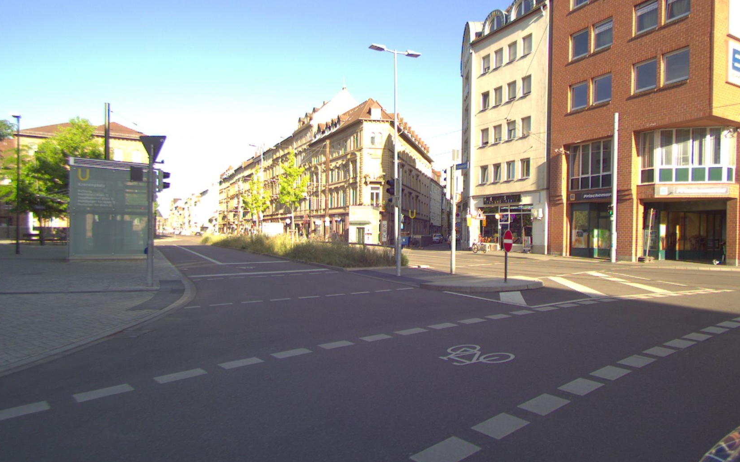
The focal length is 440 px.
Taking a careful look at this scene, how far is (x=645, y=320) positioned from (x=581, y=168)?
24969 millimetres

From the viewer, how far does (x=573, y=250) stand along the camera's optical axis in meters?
30.0

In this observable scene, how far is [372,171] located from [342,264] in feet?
133

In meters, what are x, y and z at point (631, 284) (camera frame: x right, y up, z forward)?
(7.70, -1.52, 13.20)

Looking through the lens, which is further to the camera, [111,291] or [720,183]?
[720,183]

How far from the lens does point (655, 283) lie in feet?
45.4

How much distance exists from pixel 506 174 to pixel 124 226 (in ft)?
86.6

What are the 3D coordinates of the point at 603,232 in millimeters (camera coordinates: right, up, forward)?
(15237, -110, 29129)

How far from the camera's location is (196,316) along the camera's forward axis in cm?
869

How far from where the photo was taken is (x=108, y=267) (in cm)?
1854

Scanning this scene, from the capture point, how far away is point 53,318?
26.6ft

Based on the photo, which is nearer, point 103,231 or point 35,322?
point 35,322

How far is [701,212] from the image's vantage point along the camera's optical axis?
97.5 feet

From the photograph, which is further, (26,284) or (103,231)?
(103,231)

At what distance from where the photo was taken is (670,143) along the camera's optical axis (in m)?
29.7

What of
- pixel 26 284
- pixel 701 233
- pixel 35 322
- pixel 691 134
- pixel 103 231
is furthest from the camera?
pixel 701 233

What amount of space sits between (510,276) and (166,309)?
10.9 metres

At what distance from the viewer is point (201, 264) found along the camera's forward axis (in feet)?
72.1

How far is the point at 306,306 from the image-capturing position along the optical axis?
965 centimetres

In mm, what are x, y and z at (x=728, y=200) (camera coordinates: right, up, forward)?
(20058, 1638, 25144)

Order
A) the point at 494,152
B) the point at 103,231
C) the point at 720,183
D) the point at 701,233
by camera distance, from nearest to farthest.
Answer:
the point at 103,231 → the point at 720,183 → the point at 701,233 → the point at 494,152

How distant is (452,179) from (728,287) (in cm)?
860

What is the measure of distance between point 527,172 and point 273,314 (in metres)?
29.2
